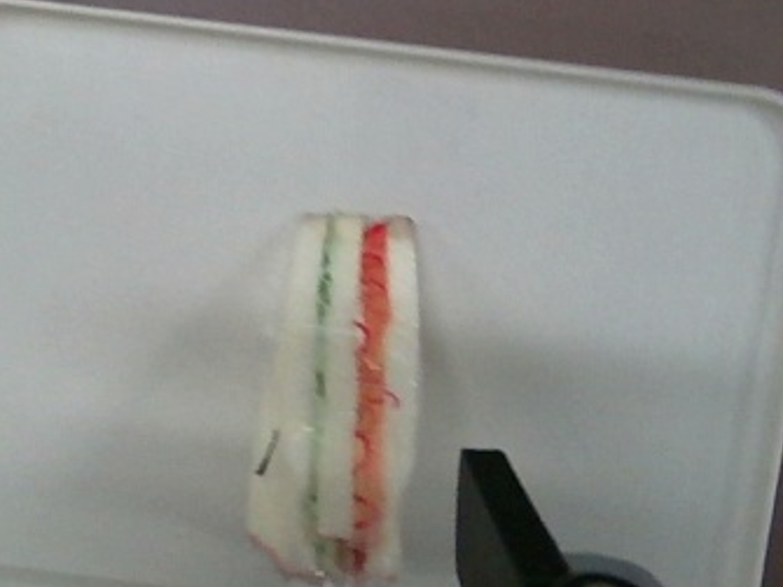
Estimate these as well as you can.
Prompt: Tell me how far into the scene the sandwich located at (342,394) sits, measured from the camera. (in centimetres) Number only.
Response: 36.1

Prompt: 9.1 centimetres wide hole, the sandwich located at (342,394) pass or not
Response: Yes.

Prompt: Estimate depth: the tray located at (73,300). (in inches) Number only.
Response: 15.4

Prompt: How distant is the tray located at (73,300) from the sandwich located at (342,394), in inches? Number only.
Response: 4.8

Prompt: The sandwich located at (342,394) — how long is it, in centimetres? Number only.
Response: 14.6

